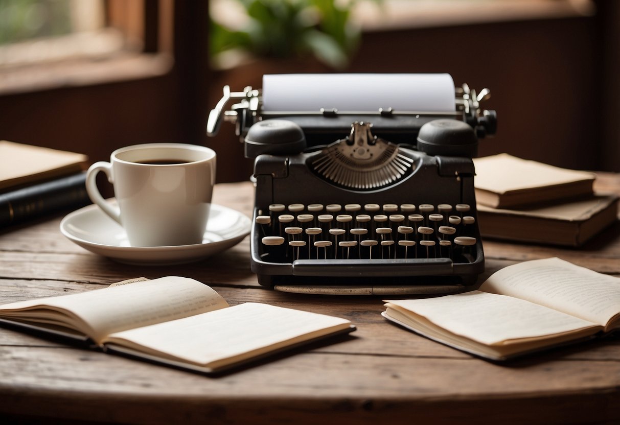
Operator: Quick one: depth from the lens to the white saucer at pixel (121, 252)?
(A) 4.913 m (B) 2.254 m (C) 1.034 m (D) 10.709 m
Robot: C
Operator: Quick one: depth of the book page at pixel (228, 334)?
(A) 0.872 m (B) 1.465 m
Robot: A
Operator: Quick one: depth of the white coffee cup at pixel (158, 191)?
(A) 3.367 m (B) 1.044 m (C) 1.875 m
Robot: B
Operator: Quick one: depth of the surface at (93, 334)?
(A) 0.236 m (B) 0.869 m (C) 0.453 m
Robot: B
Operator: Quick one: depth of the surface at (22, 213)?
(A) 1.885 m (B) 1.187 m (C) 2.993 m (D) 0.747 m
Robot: B
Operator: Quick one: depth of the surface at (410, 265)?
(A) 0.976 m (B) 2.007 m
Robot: A
